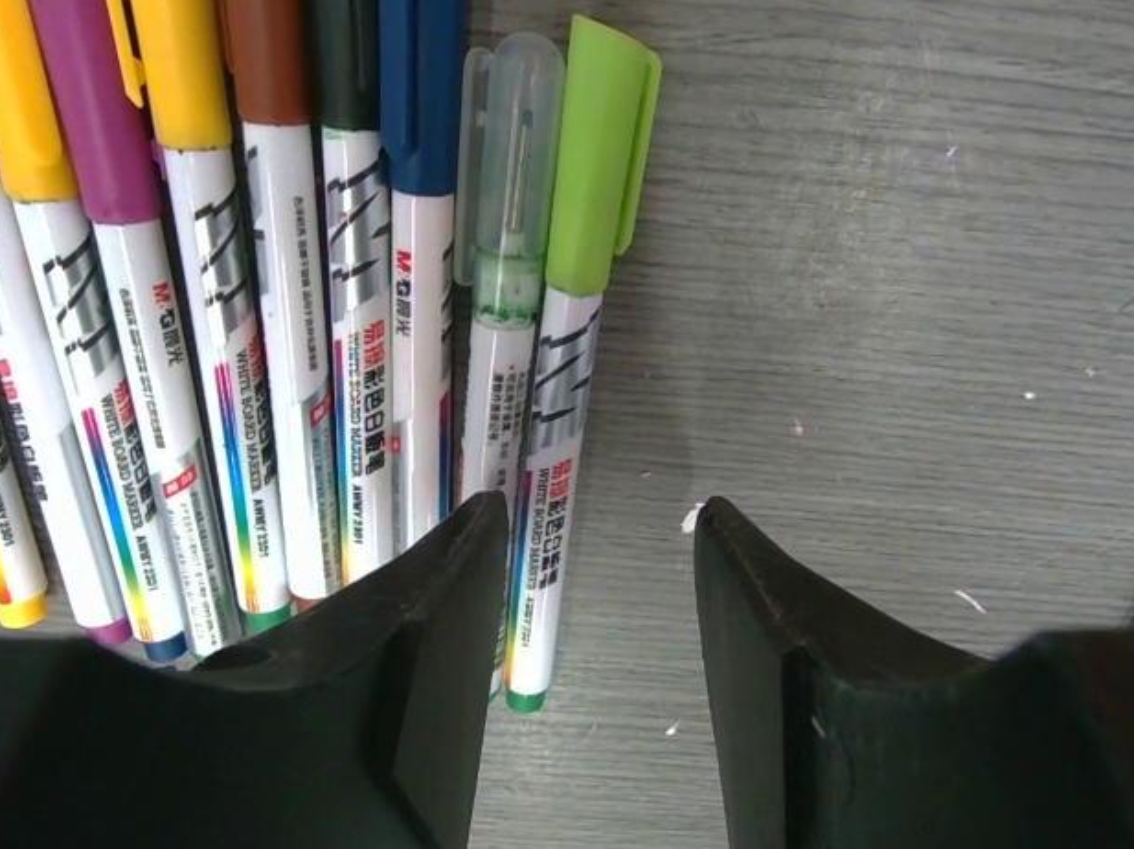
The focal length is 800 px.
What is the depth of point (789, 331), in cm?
14.8
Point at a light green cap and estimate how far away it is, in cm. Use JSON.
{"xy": [612, 67], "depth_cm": 11.8}
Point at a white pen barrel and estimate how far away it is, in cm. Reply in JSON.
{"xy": [353, 149], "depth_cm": 12.4}
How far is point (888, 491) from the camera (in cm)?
16.4
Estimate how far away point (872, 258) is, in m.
0.141
